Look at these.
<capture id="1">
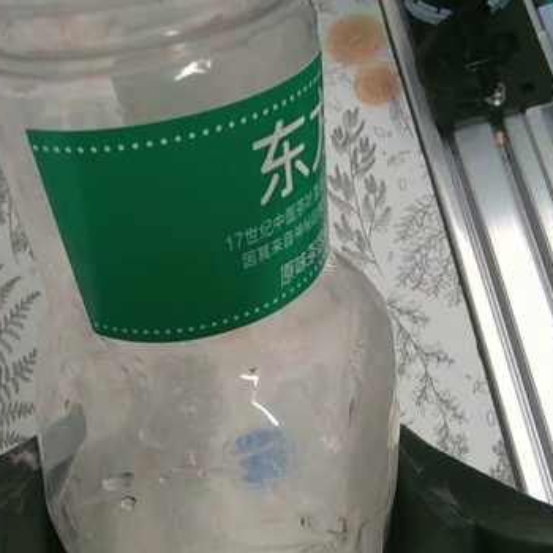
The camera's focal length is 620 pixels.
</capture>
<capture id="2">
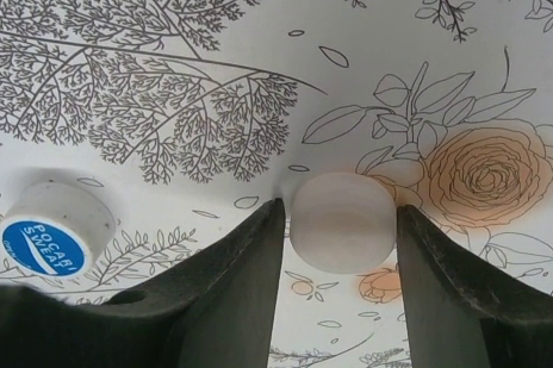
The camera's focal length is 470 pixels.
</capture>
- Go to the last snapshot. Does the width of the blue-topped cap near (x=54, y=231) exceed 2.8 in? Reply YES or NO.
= NO
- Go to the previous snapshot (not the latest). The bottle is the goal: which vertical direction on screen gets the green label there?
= down
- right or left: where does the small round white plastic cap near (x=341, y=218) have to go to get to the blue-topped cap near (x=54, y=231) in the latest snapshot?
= left
